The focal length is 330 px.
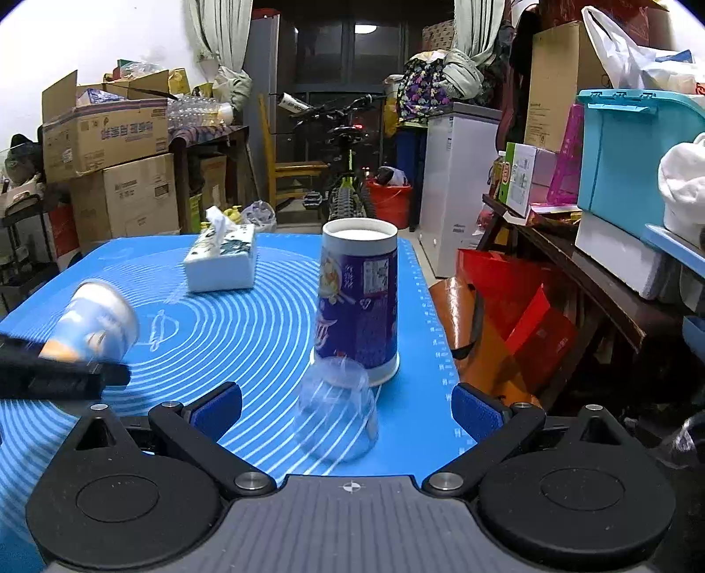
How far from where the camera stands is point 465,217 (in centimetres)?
130.2

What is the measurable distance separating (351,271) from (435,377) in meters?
0.122

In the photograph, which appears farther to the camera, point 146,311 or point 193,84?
point 193,84

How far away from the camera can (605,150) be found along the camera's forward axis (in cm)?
42.5

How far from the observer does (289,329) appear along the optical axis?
325mm

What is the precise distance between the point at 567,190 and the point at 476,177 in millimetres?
625

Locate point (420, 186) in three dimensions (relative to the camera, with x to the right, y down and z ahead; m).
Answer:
(0.410, -0.752, 1.881)

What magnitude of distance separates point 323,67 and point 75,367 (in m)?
3.072

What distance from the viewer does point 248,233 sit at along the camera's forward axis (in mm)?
438

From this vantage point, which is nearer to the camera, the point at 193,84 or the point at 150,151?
the point at 150,151

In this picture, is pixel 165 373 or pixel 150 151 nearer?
pixel 165 373

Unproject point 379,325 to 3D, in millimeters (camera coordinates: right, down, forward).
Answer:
(19, 11, 238)

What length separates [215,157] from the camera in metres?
1.417

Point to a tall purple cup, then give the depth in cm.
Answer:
(356,299), 22.4 cm

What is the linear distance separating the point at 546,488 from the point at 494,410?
47 mm

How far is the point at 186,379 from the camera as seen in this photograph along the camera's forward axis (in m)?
0.253

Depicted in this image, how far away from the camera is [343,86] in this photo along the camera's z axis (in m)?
2.380

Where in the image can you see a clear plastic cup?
(337, 414)

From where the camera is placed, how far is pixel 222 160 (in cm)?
149.4
